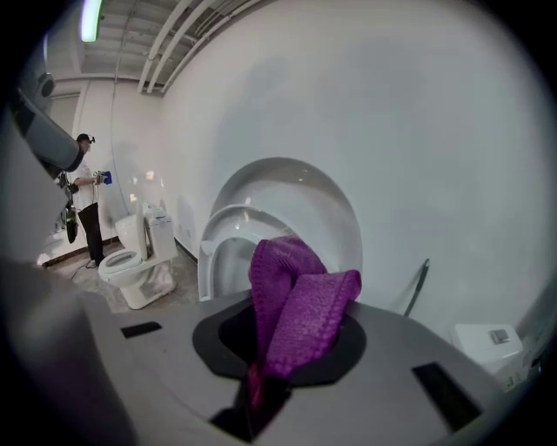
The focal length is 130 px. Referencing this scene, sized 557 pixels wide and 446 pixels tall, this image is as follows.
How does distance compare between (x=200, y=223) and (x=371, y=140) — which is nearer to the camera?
(x=371, y=140)

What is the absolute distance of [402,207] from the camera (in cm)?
34.4

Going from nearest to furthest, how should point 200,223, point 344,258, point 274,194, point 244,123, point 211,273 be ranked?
point 344,258 < point 274,194 < point 211,273 < point 244,123 < point 200,223

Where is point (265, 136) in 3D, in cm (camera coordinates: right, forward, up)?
(-7.4, 55.5, 41.5)

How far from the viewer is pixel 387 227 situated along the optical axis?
383 mm

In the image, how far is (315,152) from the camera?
0.46 metres

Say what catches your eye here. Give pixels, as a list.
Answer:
- folded cloth [298,304]

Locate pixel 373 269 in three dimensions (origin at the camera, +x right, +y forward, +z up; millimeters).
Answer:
(358, 434, -178)

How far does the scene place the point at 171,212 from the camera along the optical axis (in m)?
1.57

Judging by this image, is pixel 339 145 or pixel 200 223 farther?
pixel 200 223

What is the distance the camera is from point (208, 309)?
65 millimetres

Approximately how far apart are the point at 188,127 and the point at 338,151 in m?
1.38

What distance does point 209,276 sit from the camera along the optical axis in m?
0.33

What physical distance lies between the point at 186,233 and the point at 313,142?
1.61 meters

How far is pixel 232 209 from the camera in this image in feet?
0.82

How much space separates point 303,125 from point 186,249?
186.7 centimetres

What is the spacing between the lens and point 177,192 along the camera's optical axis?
1.29 m

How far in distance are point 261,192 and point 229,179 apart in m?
0.09
